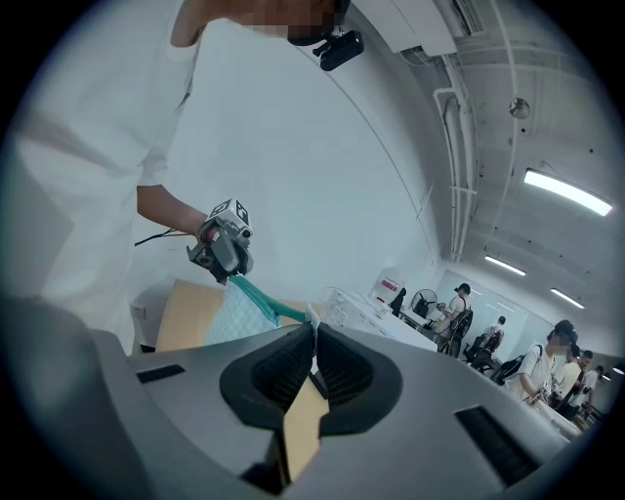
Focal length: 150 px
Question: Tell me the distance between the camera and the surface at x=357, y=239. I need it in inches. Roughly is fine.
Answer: 50 inches.

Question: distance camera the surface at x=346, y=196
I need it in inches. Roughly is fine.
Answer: 40 inches.

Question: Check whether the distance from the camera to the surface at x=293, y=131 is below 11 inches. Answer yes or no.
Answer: No.

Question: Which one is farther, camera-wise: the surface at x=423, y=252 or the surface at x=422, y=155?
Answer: The surface at x=423, y=252.

